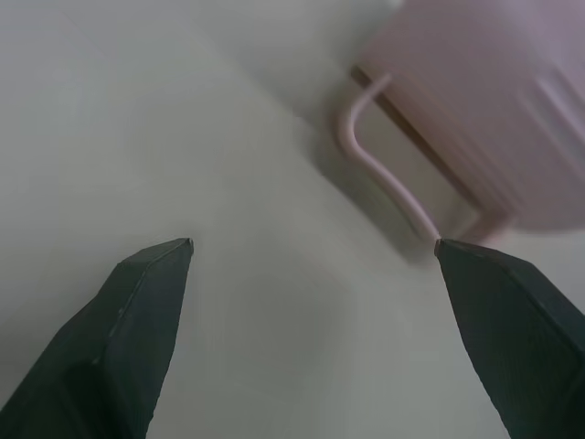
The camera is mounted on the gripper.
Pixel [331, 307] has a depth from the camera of 11.5 cm.
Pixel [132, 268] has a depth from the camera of 7.1 cm.
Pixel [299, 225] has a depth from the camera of 12.1 cm.
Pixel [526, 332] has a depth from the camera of 6.4 cm.
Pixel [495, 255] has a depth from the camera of 7.7 cm.
